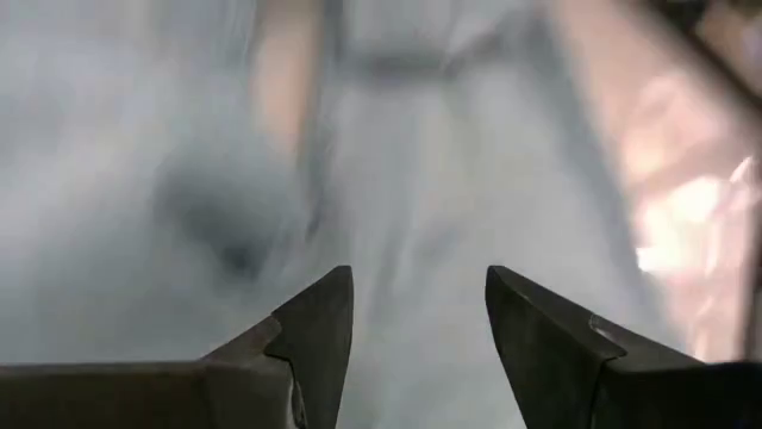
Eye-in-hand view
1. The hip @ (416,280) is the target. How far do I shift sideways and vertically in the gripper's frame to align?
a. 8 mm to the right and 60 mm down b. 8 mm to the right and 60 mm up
a. 8 mm to the right and 60 mm down
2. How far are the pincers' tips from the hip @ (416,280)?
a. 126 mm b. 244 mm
a. 126 mm
